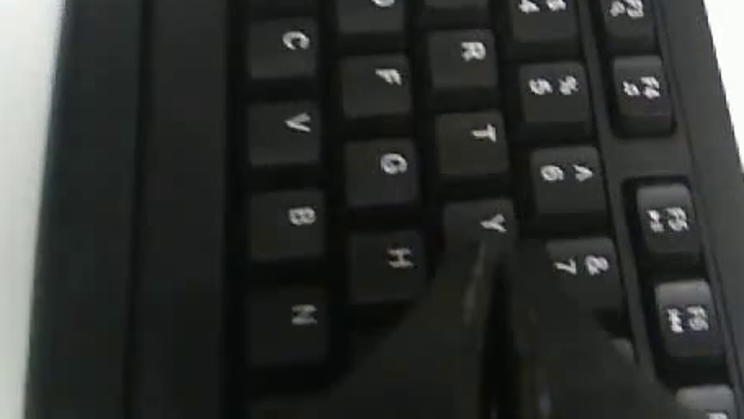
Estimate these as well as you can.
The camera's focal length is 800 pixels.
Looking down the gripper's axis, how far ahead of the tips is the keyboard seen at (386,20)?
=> ~7.0 centimeters
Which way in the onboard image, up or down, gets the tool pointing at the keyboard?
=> up
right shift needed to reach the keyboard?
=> no
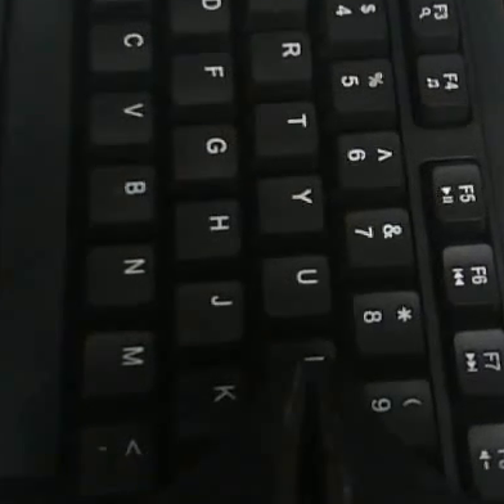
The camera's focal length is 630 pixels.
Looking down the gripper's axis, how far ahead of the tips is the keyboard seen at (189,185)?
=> ~4.0 centimeters
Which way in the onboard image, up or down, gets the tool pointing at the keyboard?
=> up
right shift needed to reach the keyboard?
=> no
